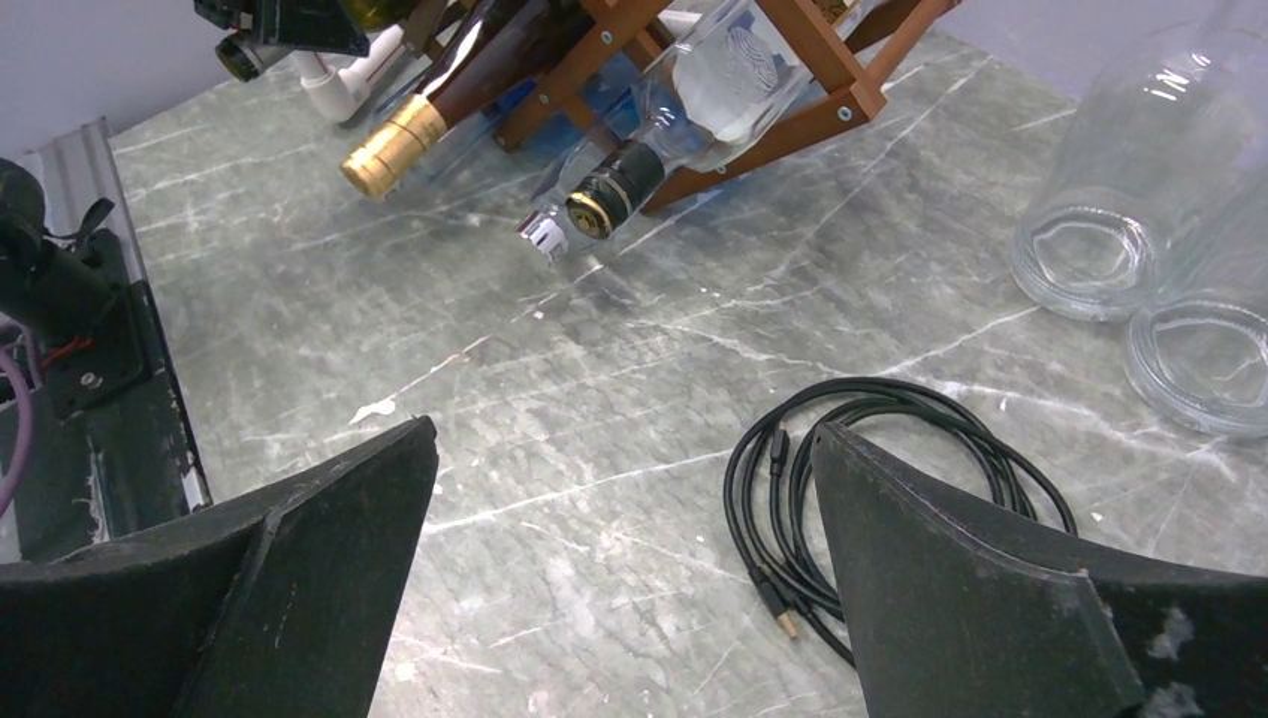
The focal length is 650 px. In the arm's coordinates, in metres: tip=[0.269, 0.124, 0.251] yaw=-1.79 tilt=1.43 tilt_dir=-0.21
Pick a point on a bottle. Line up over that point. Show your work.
Bottle: at (516, 36)
Spot straight below the gripper: (696, 626)
Error right in the picture: about -0.088 m
Error up in the picture: about 0.323 m
Picture right, in the arm's axes = (cos(yaw), sin(yaw)) = (cos(-1.79), sin(-1.79)) = (-0.217, -0.976)
Picture up, in the arm's axes = (-sin(yaw), cos(yaw)) = (0.976, -0.217)
Move = error right * picture right + error up * picture up = -0.088 * (-0.217, -0.976) + 0.323 * (0.976, -0.217) = (0.334, 0.016) m
Target = tip + move = (0.269, 0.124) + (0.334, 0.016) = (0.603, 0.140) m
Distance to move = sqrt(0.334^2 + 0.016^2) = 0.334 m
Lined up already (within 0.02 m)? 0.334 >= 0.02, so no
